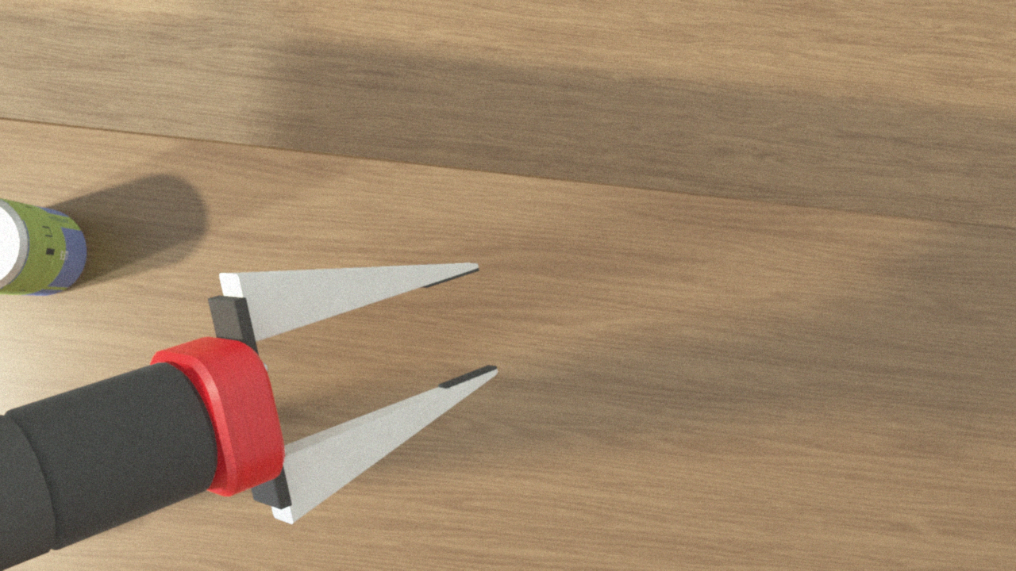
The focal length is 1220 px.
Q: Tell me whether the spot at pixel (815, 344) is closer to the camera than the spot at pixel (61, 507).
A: no
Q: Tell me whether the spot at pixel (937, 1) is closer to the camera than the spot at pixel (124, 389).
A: no
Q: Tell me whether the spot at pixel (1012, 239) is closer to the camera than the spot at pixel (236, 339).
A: no
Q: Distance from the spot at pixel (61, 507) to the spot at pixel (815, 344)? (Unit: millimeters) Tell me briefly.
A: Around 638 mm.
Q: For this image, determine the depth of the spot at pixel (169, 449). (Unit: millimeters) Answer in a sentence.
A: The depth is 442 mm.
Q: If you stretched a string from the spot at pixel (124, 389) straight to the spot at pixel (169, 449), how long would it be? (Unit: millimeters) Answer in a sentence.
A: I get 28 mm.
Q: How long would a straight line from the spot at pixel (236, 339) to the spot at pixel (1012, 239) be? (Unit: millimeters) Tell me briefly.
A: Estimated: 666 mm.
